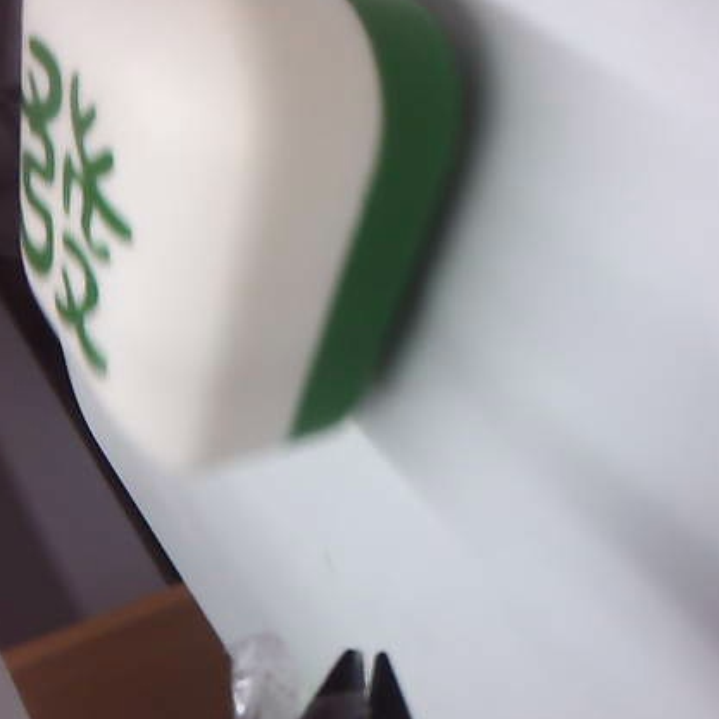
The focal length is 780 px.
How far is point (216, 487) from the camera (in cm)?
27.4
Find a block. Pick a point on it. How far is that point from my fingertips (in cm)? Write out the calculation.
Where the fingertips would meet: at (364, 668), depth ≈ 9.6 cm
Block: at (221, 175), depth ≈ 11.9 cm
Forward = object depth - fingertip depth = 11.9 - 9.6 = 2.3 cm
Right of the fingertips ≈ -2.4 cm
Down from the fingertips ≈ -6.6 cm
Straight-line distance = √(forward² + right² + down²) = √(2.3² + (-2.4)² + (-6.6)²) = 7.4 cm
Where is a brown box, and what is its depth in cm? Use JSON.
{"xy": [116, 695], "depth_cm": 121.5}
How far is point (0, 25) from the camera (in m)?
2.07
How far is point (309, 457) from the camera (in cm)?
22.4
